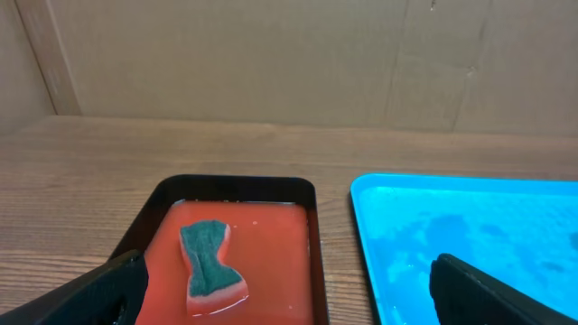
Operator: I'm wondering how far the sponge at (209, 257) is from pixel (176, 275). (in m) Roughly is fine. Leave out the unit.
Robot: 0.04
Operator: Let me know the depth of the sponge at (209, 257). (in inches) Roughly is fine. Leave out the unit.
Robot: 11
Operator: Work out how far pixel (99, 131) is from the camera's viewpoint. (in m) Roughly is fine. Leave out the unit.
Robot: 0.56
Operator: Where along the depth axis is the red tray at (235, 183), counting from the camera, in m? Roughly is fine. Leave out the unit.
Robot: 0.36
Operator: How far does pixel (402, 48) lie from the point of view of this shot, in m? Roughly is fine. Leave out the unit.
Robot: 0.54
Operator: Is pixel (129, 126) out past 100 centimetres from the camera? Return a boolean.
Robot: false
